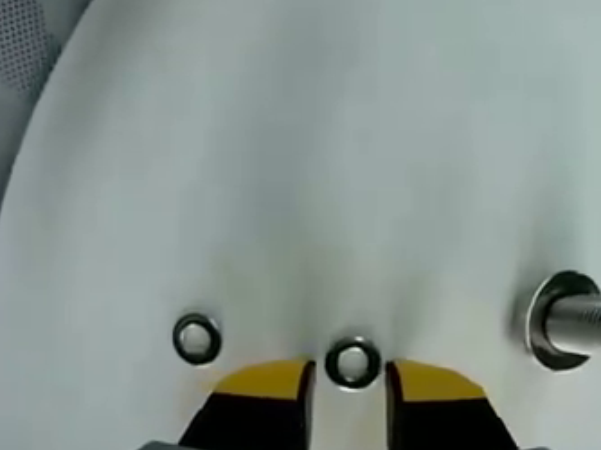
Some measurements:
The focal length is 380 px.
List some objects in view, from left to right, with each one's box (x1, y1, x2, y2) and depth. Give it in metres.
metal ring: [324, 337, 383, 391]; 0.121 m
metal ring: [525, 270, 601, 373]; 0.111 m

